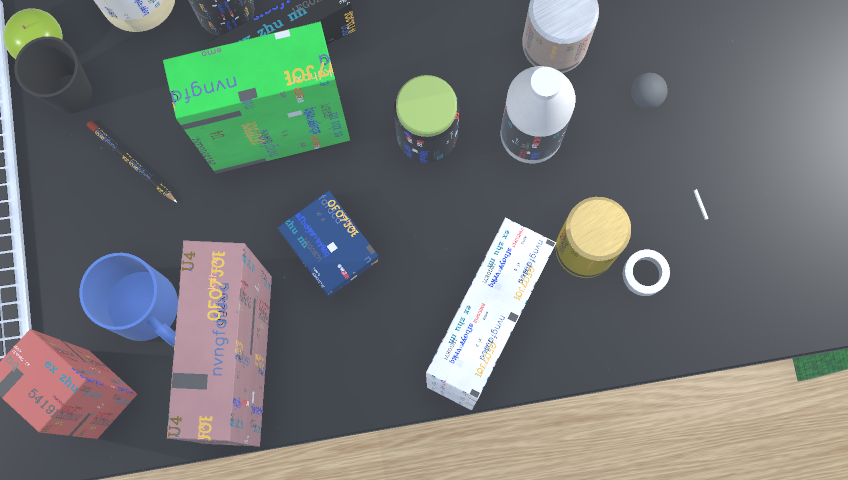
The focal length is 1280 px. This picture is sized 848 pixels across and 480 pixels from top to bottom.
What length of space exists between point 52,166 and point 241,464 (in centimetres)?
77.5

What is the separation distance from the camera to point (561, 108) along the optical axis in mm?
1281

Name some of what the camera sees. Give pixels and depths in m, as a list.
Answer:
- jar [426, 118]: 1.314 m
- box [219, 345]: 1.185 m

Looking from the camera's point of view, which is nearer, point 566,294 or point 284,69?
point 284,69

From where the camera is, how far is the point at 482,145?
4.693 feet

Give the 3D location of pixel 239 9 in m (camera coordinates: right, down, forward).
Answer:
(-0.202, -0.253, 1.399)

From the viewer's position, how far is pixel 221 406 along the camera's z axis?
46.24 inches

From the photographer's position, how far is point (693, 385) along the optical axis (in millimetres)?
2071

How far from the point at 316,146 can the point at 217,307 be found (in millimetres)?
293

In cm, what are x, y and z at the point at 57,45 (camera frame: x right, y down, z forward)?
(-39.3, -20.9, 137.0)

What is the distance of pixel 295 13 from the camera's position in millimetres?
1371

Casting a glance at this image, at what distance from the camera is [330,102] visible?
4.193ft

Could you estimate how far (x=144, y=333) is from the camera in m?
1.347

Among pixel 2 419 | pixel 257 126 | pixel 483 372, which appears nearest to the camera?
pixel 483 372

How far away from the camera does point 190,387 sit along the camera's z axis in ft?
3.864

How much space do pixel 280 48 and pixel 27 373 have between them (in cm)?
38.4

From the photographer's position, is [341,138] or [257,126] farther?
[341,138]

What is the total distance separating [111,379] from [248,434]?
0.160m
